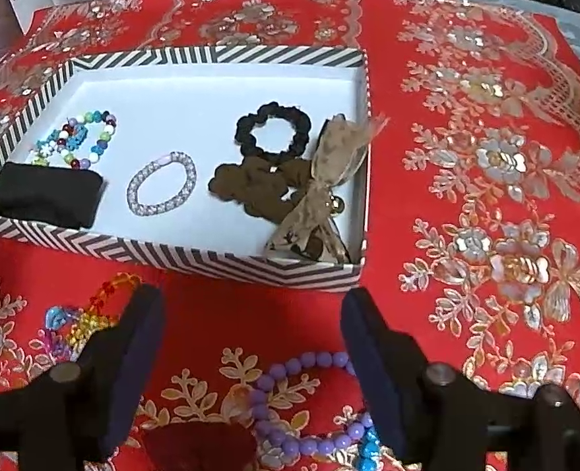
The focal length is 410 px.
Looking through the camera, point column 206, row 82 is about 38.5 cm away.
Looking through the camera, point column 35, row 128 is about 35.1 cm away.
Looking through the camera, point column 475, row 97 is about 35.5 cm away.
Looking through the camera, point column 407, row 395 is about 7.8 cm away.
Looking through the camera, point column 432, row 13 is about 45.9 cm away.
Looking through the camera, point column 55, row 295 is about 25.9 cm away.
